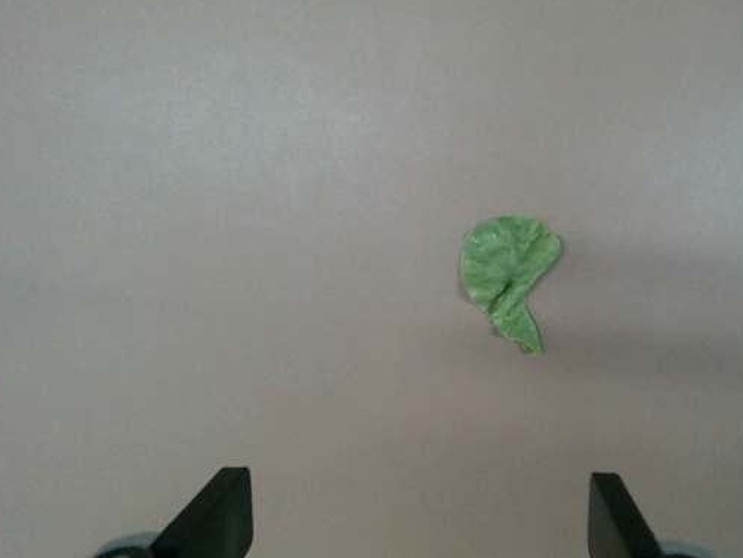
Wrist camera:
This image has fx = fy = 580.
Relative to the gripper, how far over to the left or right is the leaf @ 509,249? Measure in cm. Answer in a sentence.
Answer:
The lateral move that lines the hand up with the leaf @ 509,249 is 6 cm to the right.
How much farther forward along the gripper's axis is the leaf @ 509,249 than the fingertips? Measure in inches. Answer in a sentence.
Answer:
The fingertips would draw level with the leaf @ 509,249 after a forward move of 17 in.
